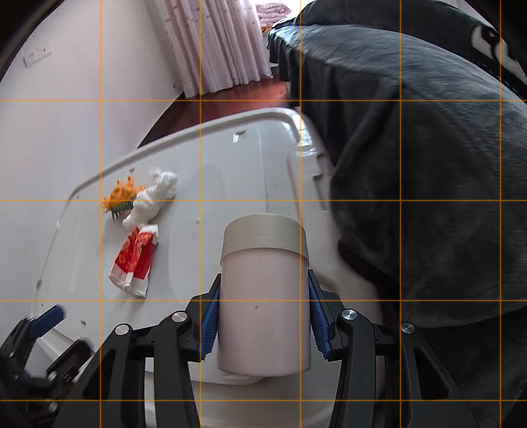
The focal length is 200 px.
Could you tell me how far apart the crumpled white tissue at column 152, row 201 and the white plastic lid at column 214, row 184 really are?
About 8.3 cm.
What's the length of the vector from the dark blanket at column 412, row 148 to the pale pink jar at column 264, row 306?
About 11.3 cm.
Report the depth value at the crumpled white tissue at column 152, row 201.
About 22.1 cm.
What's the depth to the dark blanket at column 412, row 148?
About 8.5 cm.
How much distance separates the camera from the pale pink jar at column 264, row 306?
About 7.8 cm.
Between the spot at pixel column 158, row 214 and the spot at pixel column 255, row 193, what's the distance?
About 13.4 cm.
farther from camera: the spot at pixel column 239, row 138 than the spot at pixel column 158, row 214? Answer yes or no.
Yes.
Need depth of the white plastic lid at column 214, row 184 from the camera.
About 24.5 cm.
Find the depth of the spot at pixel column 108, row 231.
About 24.9 cm.
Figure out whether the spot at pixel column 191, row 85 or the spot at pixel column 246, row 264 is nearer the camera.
The spot at pixel column 246, row 264.
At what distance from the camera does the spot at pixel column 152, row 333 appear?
About 6.5 cm.
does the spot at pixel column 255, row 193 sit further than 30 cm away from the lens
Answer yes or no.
No.
